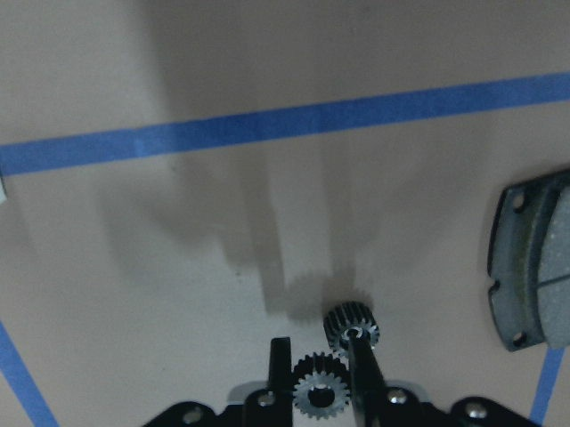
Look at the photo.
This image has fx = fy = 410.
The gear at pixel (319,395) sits 0.12 meters from the camera.
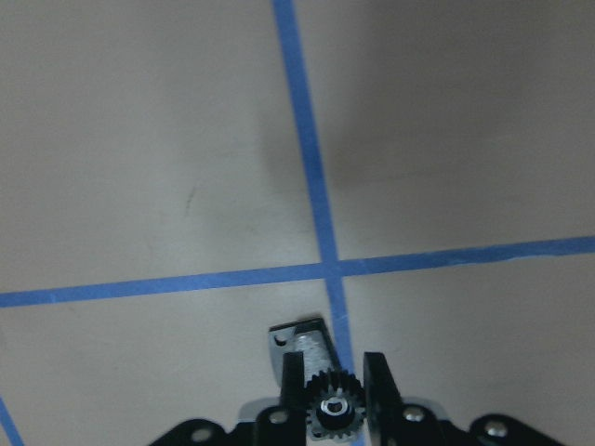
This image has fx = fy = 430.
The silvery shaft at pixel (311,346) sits 0.25 meters from the camera.
